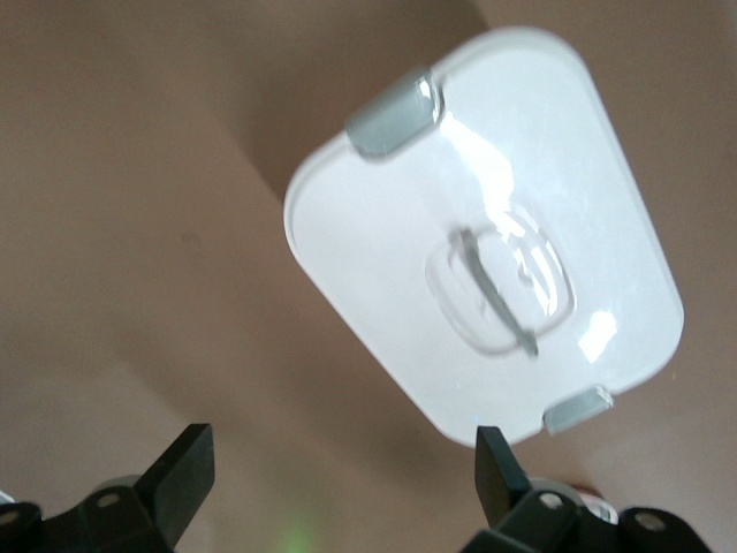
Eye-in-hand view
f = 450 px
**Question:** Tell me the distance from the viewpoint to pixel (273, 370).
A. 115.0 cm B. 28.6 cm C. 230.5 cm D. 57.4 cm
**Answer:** D.

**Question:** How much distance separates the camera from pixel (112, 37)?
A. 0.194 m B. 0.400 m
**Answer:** B.

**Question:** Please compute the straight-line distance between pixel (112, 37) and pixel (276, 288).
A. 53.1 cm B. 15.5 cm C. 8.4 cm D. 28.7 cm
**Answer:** D.

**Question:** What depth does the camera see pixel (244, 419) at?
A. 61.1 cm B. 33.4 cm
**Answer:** A.

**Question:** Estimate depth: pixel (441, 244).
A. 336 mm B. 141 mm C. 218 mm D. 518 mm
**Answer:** A.

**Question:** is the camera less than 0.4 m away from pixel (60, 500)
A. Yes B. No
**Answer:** B.

